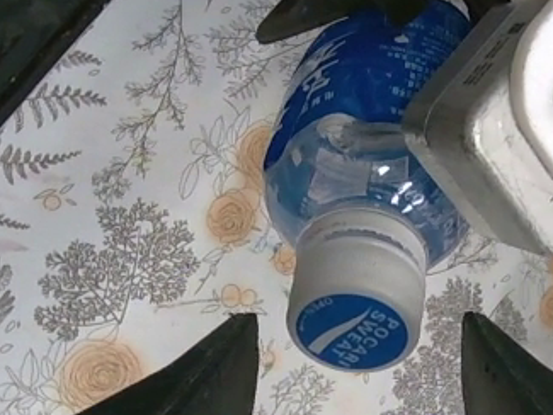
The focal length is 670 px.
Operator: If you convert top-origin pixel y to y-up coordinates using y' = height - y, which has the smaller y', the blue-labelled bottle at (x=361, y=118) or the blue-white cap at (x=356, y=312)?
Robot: The blue-white cap
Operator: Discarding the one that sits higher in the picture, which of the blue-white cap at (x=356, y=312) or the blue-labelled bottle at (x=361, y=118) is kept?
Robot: The blue-white cap
